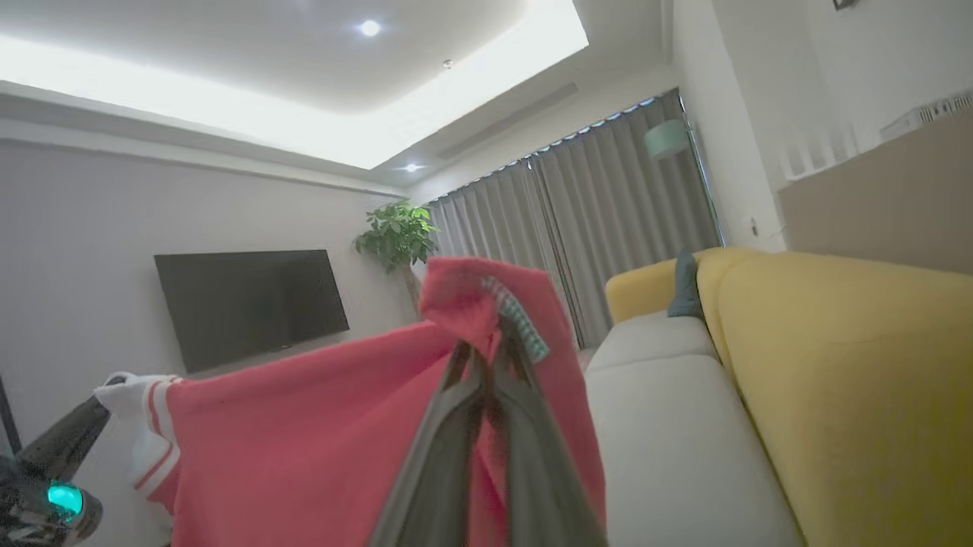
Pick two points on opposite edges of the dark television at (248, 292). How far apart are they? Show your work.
Physical size ≈ 118.2 cm
Endpoints: (170, 315), (331, 270)
Size in pixels = √((331 - 170)² + (315 - 270)²) = 167 px
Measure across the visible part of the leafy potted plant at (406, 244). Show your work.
Physical size ≈ 63.9 cm
Endpoints: (385, 267), (428, 222)
Size in pixels = √((428 - 385)² + (267 - 222)²) = 62 px
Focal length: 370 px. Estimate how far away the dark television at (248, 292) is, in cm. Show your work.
Distance from the camera = focal length × physical size / size in pixels = 370 × 118.2 / 167 = 261.9 cm
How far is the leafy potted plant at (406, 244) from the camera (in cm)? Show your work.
Distance from the camera = focal length × physical size / size in pixels = 370 × 63.9 / 62 = 381.3 cm
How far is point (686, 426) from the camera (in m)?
0.946
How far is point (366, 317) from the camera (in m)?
3.503
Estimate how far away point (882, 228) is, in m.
0.782
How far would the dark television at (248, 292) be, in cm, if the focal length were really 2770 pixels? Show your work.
Distance from the camera = focal length × physical size / size in pixels = 2770 × 118.2 / 167 = 1960.6 cm
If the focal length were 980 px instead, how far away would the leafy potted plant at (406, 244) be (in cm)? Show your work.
Distance from the camera = focal length × physical size / size in pixels = 980 × 63.9 / 62 = 1010.0 cm
